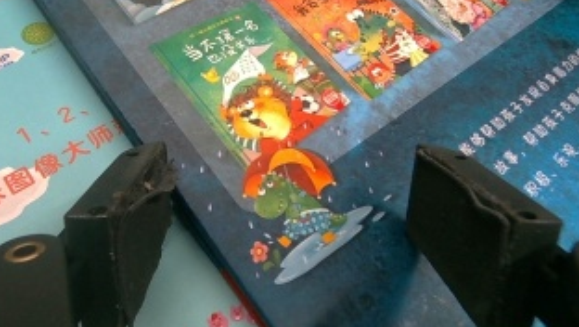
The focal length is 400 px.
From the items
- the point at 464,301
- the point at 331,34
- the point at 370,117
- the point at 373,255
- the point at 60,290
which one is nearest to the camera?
the point at 60,290

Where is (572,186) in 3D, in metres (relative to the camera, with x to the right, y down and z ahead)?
(0.083, 0.007, 0.126)

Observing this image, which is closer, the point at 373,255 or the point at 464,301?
the point at 464,301

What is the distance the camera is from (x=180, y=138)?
0.350 feet

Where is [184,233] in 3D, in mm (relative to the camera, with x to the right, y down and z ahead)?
(-28, 18, 105)

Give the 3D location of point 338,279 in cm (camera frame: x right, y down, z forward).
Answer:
(1.1, 2.7, 9.8)

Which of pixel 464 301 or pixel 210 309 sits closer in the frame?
pixel 464 301

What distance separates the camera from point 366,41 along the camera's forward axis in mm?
154

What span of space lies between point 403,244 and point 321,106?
5.4 centimetres

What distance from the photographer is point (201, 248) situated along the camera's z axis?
0.103 metres

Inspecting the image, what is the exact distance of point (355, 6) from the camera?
162 millimetres

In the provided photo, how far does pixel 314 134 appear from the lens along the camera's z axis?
132 mm

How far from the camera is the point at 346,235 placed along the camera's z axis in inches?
4.02

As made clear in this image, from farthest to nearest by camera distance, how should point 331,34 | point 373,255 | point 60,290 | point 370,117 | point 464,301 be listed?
point 331,34, point 370,117, point 373,255, point 464,301, point 60,290

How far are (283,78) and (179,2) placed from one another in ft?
0.158

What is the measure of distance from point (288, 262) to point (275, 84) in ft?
0.215

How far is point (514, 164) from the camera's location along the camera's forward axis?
0.127 metres

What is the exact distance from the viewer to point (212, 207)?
98 millimetres

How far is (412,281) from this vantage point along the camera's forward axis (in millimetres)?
101

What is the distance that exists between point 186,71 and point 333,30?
62mm

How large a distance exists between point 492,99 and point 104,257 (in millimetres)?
134

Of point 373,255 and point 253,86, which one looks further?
point 253,86

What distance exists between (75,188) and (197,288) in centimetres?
4.7
